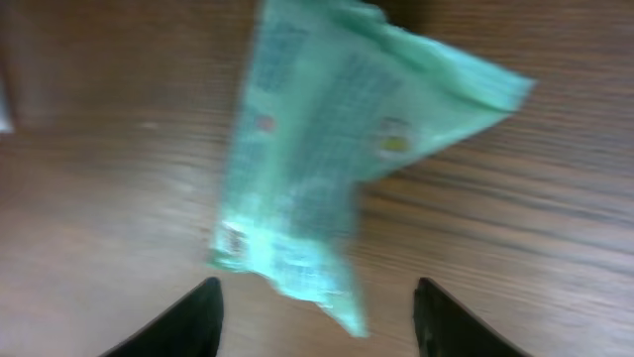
Question: fingers -> the teal packet located at column 367, row 95: lateral, vertical, depth? Give it in centimeters. Positive means left and up and forward.
Answer: -1.7, 5.2, 3.4

